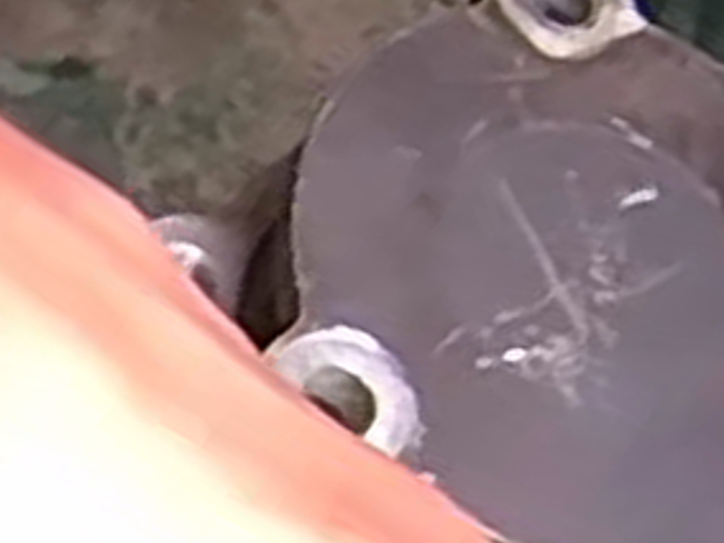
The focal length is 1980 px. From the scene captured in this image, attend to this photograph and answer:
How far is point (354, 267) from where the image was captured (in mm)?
226

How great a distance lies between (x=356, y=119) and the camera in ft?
0.772

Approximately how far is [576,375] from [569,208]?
0.072 feet

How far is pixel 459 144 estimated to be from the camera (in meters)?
0.238

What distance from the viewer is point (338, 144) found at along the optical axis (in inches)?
9.15

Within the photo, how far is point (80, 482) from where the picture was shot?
168mm

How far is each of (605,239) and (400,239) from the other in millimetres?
27

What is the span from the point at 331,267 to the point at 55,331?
5.8 cm

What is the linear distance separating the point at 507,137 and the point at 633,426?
0.038 m

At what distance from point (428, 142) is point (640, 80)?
1.25 inches

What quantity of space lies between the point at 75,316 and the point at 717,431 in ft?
0.295

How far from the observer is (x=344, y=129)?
0.233 metres

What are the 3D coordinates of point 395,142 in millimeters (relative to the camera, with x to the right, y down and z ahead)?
(4, -15, 235)

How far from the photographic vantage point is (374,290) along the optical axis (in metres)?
0.225

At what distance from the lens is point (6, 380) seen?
0.169 m

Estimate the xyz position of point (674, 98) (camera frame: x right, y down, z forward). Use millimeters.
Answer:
(39, -22, 251)

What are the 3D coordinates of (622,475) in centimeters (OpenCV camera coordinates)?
(2.9, 2.3, 22.5)

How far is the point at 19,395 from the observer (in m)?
0.169
